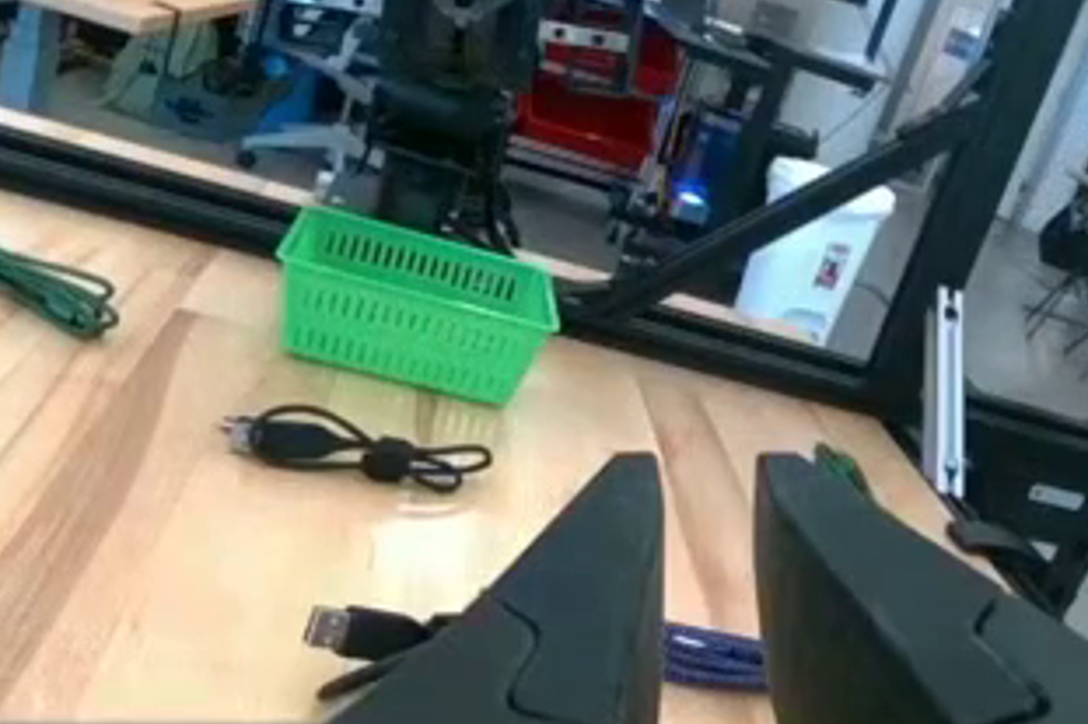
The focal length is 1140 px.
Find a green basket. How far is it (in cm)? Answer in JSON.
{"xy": [418, 309], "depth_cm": 58.2}
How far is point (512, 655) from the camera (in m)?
0.07
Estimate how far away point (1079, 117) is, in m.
5.10
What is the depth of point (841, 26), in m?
4.09
